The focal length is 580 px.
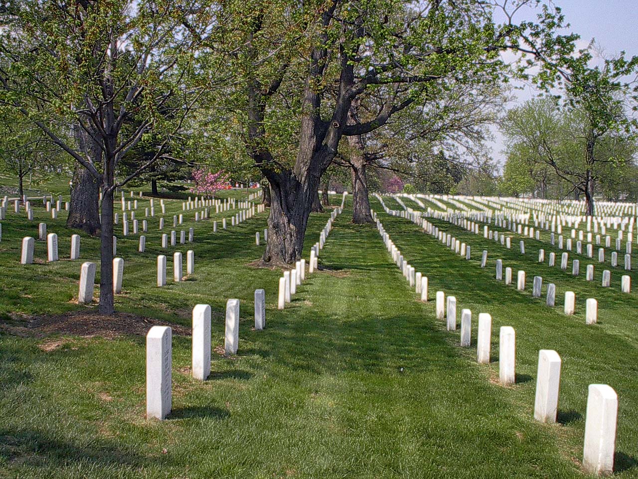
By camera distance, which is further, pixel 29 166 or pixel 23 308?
pixel 29 166

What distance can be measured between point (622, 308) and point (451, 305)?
8.02m

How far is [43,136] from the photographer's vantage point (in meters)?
11.0

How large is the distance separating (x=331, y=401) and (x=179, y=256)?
10689 millimetres

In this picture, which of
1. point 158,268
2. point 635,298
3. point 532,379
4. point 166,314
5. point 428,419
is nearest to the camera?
point 428,419

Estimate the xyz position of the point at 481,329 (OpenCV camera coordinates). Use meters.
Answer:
(2.58, 1.43, 9.27)

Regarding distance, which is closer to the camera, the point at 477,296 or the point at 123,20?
the point at 123,20

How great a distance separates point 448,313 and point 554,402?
5591 millimetres

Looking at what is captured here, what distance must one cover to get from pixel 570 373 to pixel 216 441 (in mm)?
6360

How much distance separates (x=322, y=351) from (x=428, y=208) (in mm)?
51754

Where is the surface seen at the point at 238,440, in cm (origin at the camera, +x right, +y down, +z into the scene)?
(-78, 193, 561)

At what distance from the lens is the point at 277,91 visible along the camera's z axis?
20.9m

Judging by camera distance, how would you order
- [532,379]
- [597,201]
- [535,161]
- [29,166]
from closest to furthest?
1. [532,379]
2. [29,166]
3. [535,161]
4. [597,201]

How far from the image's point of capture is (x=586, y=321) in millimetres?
14758

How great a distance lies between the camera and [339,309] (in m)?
14.1

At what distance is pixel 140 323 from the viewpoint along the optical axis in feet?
31.8

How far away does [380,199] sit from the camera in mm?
73500

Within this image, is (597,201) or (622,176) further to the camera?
(597,201)

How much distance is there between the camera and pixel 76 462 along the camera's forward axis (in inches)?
187

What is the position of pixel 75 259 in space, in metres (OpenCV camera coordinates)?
(-7.07, 0.57, 16.92)

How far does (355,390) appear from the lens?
764cm

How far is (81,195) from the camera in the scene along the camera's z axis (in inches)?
914

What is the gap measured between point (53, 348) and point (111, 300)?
2.11m
